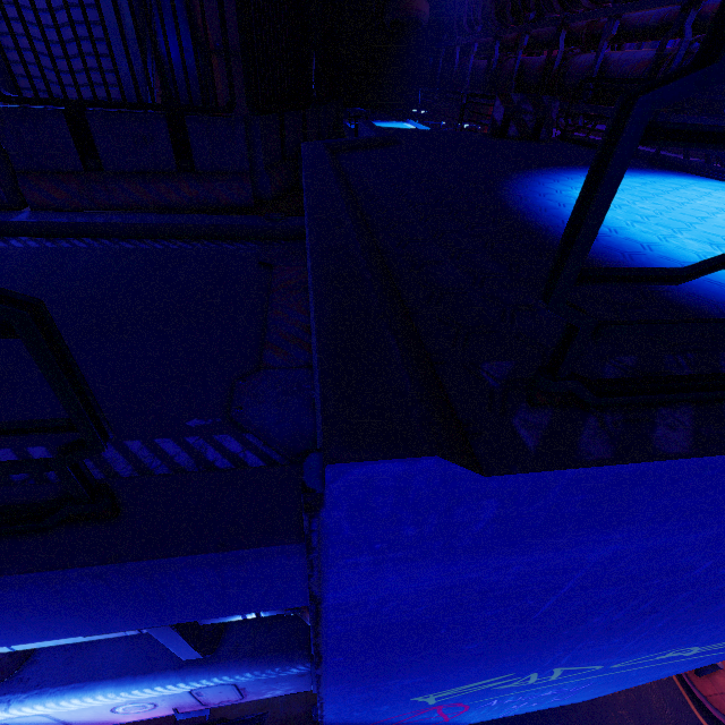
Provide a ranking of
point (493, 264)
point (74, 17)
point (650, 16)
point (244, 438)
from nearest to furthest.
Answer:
point (244, 438) → point (493, 264) → point (74, 17) → point (650, 16)

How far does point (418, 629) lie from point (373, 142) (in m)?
6.92

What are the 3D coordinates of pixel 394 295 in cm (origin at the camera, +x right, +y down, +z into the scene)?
(17, -36, 195)

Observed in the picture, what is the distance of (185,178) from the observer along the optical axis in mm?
4504

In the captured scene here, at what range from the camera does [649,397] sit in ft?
4.59

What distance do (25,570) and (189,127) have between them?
4655mm

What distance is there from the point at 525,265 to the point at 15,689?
5115 mm

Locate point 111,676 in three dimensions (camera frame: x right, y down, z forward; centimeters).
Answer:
(-208, 260, 300)

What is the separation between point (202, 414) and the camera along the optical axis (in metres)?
2.09

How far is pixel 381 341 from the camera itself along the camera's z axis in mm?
1454

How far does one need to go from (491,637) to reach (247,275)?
11.3 feet

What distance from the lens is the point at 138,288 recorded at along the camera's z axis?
3.19m

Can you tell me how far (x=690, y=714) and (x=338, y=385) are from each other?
695 inches

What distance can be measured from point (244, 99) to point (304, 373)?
9093 mm

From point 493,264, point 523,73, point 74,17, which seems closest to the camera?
point 493,264

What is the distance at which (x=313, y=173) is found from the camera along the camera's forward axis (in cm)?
380

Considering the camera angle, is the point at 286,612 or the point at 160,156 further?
the point at 160,156

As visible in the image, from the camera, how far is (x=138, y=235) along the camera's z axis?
407 cm

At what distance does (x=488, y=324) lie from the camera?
6.03 feet

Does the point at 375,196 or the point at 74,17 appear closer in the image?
the point at 375,196

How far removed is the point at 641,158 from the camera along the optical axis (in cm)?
745

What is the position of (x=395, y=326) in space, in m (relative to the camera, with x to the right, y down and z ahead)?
(0.15, -0.16, 1.58)

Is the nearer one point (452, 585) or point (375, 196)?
point (452, 585)
